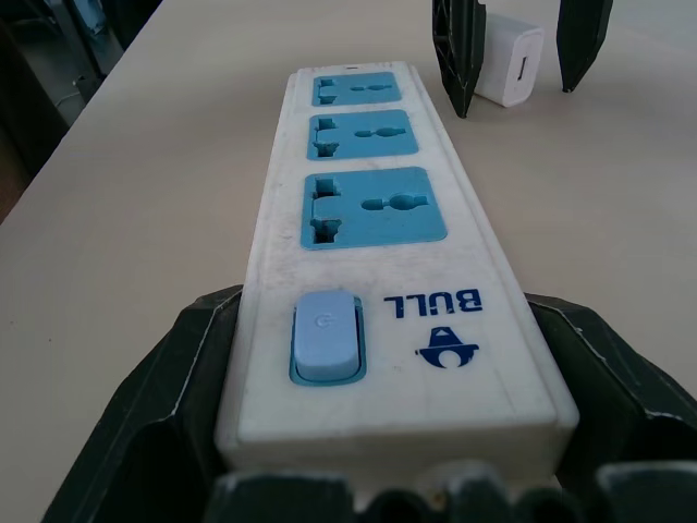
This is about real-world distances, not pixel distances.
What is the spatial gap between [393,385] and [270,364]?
20 mm

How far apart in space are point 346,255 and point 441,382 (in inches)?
1.36

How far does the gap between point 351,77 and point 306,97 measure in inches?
0.97

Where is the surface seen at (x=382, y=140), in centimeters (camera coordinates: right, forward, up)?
(1.2, 13.3, 3.8)

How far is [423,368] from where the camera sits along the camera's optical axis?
0.07 metres

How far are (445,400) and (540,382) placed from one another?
1.5 centimetres

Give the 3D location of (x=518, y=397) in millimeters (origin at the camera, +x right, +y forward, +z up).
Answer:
(26, 64, -20)

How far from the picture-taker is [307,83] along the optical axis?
17.5 centimetres

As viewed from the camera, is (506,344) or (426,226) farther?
(426,226)

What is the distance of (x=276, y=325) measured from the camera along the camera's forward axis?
76 millimetres

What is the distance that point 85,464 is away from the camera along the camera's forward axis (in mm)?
55

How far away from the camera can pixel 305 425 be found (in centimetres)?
6.3

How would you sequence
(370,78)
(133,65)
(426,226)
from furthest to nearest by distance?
(133,65)
(370,78)
(426,226)

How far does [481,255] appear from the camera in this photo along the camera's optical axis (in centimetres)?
8.8

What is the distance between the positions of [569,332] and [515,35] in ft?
0.60

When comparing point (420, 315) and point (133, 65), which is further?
point (133, 65)

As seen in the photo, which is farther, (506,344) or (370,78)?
(370,78)

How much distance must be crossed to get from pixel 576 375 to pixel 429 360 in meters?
0.02

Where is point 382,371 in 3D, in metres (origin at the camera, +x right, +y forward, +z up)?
(0.006, 0.069, -0.017)

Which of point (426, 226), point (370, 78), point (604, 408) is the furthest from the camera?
point (370, 78)

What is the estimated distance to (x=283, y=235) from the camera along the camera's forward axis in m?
0.10

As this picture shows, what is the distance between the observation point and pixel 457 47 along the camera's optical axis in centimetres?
19.8

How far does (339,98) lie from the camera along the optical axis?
161mm
